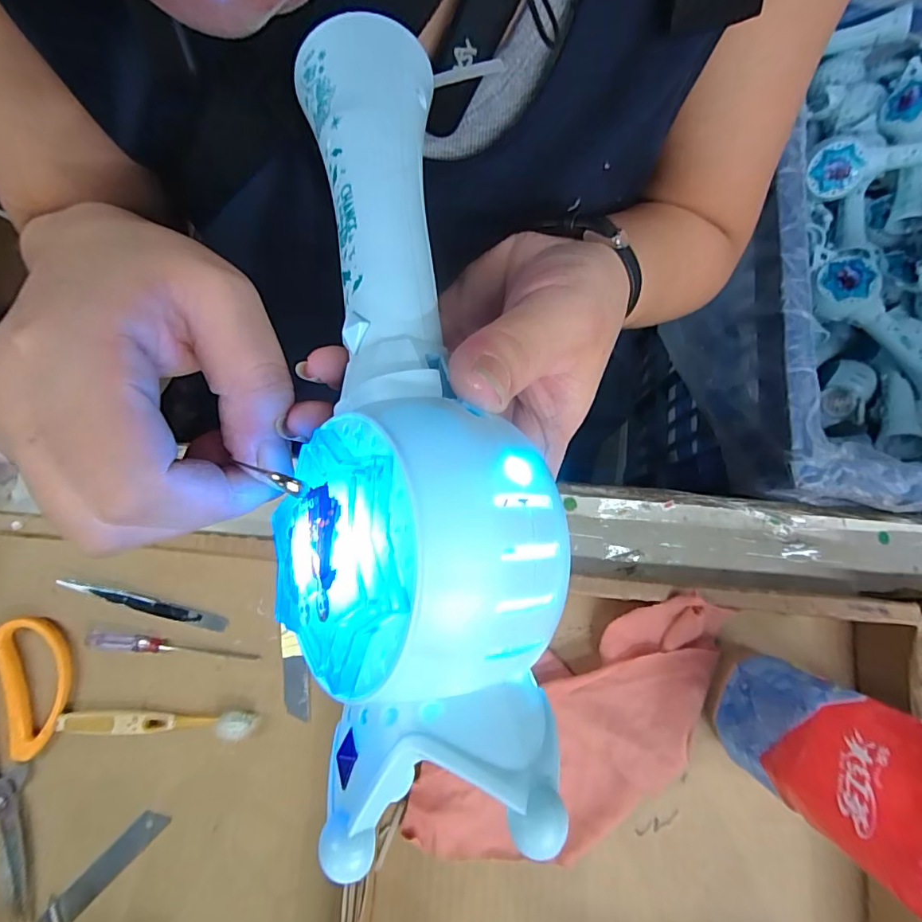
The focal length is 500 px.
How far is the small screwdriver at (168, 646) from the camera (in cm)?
35.8
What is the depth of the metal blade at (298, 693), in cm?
36.1
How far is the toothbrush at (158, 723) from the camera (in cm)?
34.7
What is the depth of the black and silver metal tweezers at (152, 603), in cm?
36.3
